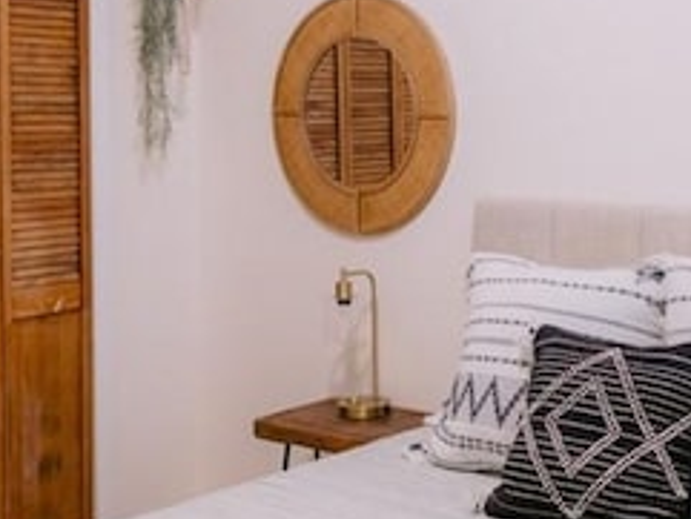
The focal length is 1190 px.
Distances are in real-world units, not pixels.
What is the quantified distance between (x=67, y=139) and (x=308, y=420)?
1.10 meters

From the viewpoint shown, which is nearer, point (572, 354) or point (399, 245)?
point (572, 354)

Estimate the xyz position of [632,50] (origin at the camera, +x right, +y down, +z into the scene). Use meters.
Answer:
(0.71, -0.52, 2.85)

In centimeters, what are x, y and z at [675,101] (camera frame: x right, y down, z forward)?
(80, -38, 278)

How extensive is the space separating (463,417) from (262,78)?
156 centimetres

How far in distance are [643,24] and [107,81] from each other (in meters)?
1.72

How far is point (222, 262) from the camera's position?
3989mm

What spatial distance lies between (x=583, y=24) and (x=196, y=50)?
148 centimetres

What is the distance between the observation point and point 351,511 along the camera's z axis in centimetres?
243

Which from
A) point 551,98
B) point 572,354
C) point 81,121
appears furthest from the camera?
point 81,121

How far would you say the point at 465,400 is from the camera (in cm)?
263

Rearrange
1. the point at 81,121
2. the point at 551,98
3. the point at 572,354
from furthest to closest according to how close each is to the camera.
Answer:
the point at 81,121
the point at 551,98
the point at 572,354

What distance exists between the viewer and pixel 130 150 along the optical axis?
12.6ft

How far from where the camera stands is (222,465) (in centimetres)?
406

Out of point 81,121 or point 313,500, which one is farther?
point 81,121

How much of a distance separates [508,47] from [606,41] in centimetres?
31

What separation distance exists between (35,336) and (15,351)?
0.07m

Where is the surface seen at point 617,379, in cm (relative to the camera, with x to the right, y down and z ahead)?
(52, 23, 224)

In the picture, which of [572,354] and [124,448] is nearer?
[572,354]

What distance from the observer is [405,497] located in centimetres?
250

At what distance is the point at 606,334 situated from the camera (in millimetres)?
2457

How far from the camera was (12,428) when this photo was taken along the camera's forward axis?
3595mm

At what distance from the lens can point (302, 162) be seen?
365cm
